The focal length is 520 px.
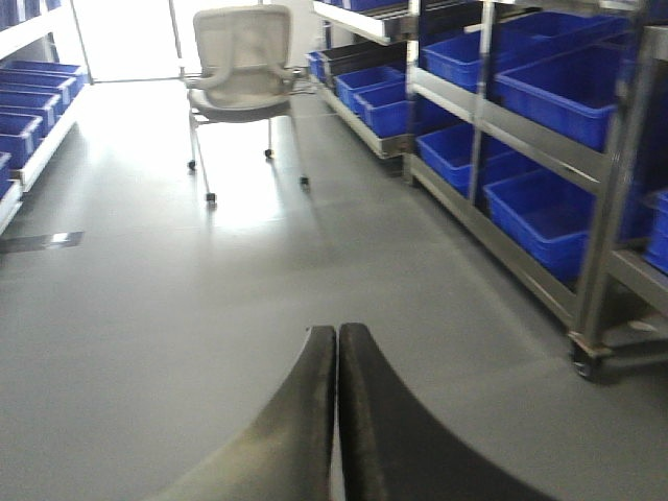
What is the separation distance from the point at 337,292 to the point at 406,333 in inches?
12.25

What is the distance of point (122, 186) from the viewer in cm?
272.1

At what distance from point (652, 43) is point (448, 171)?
111.8cm

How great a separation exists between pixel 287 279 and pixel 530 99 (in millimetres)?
1002

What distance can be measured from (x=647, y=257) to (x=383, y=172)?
1.68 meters

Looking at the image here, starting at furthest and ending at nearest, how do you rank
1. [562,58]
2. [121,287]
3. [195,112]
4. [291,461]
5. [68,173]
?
[68,173] → [195,112] → [121,287] → [562,58] → [291,461]

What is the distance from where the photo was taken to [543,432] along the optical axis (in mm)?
1249

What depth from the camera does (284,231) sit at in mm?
2229

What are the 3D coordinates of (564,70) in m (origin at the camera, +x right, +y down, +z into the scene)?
(0.719, -0.507, 1.617)

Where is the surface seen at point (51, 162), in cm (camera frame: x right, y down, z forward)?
(-164.4, -42.0, 306.9)

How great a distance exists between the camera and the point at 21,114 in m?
2.56

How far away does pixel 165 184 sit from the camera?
273.1 cm

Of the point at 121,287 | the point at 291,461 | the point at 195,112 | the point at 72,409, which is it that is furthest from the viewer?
the point at 195,112

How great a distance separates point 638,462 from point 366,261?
1.07 metres

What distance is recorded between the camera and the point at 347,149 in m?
3.10

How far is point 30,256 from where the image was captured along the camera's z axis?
2.11 meters

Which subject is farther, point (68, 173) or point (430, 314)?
point (68, 173)

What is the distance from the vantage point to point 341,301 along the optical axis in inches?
69.29

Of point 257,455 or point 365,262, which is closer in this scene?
point 257,455

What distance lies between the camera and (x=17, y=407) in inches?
54.85

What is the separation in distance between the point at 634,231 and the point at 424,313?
67.1 centimetres

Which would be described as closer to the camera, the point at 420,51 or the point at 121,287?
the point at 121,287

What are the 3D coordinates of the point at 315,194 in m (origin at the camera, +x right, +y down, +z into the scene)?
(-0.080, -0.192, 2.542)
